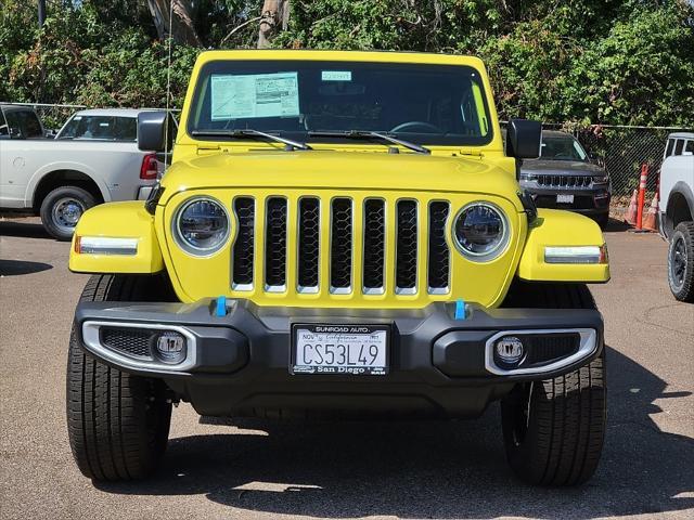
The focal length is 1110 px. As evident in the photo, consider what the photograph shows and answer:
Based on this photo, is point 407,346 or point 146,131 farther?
point 146,131

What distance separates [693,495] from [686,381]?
96.5 inches

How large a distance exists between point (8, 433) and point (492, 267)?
275 cm

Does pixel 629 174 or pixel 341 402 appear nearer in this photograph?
pixel 341 402

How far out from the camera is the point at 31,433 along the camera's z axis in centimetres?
566

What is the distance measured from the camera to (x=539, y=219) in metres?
4.66

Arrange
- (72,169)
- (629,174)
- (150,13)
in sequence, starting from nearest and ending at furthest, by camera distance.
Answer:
(72,169) → (629,174) → (150,13)

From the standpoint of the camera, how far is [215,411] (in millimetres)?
4508

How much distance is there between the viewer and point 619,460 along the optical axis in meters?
5.35

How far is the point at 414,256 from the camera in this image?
14.4 ft

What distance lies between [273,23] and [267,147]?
19408 millimetres

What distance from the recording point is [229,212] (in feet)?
14.3

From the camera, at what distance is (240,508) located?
15.0 feet

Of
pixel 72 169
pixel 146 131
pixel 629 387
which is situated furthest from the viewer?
pixel 72 169

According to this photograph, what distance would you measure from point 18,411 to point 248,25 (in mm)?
20333

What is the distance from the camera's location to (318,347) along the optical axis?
4137mm

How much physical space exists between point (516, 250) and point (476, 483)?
1167mm

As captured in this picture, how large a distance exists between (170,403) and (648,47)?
18.6 metres

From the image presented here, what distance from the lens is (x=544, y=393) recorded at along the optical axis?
457 centimetres

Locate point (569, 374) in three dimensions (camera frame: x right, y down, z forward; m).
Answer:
(0.92, 0.47, 4.56)

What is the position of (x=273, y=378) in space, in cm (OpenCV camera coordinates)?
(-28, 45, 418)

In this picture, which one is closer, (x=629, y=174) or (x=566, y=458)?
(x=566, y=458)

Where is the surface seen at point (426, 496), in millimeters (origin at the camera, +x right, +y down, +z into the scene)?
(344, 1022, 4777)
